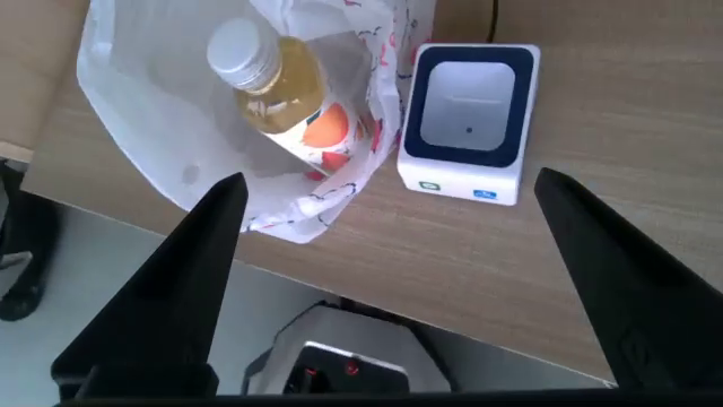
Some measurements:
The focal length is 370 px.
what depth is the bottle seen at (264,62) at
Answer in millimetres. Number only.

218

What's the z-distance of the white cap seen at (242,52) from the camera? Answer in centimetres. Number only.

21.2

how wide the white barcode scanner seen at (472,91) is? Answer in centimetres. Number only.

9.1

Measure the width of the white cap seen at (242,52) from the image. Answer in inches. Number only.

1.6

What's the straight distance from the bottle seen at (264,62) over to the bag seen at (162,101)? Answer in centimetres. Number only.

18.1

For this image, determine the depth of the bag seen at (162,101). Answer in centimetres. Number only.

34.5

